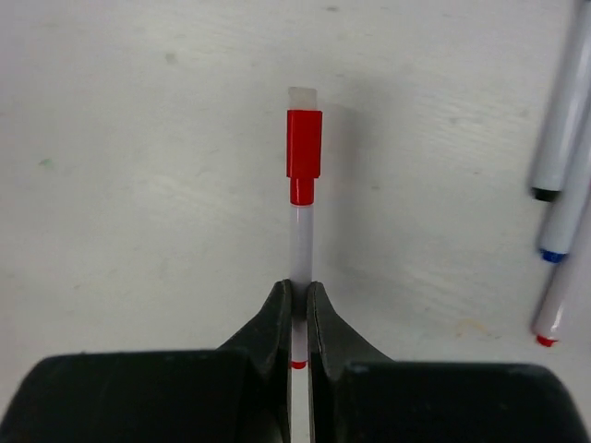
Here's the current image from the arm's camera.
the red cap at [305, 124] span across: 0.011 meters.
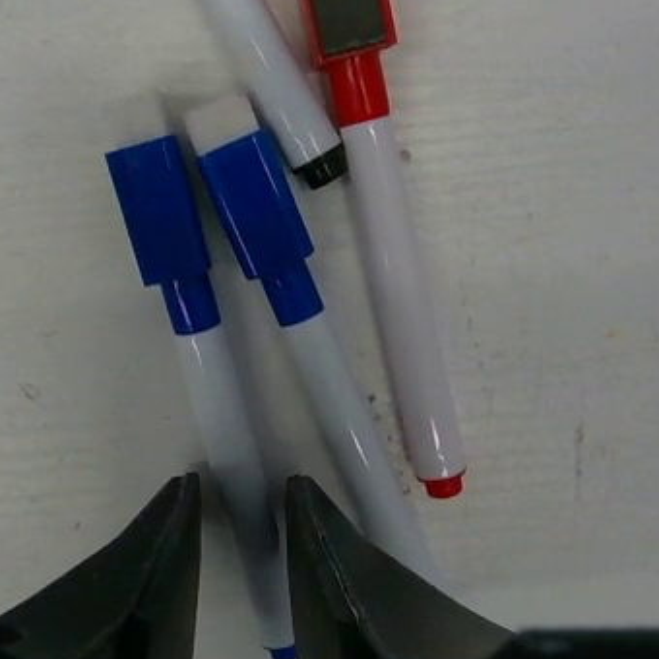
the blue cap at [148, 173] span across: 0.011 meters.
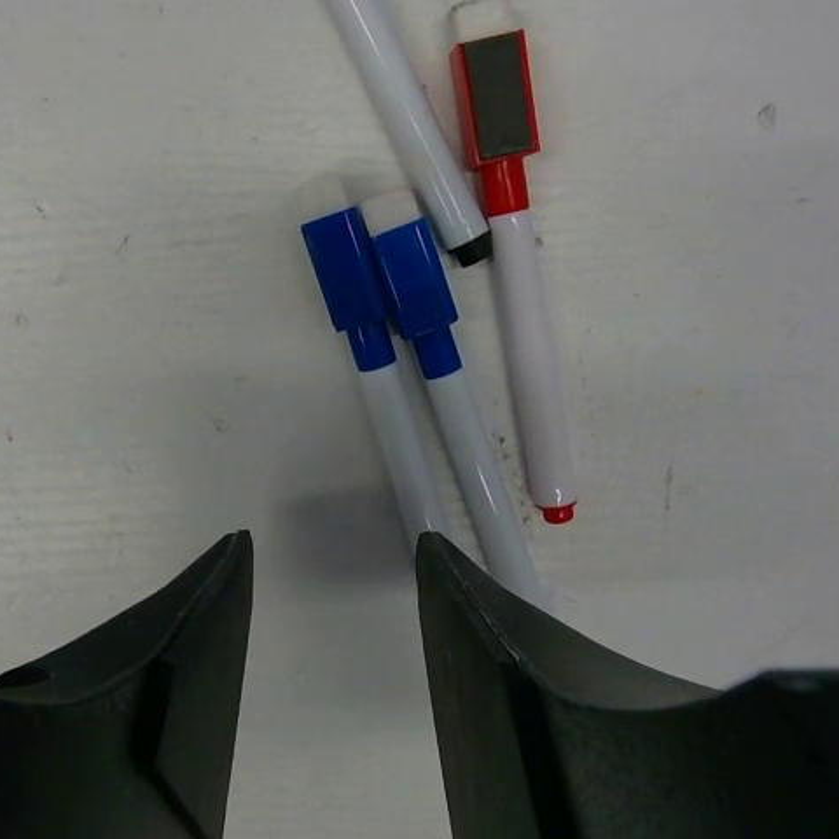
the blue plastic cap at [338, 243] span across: 0.011 meters.
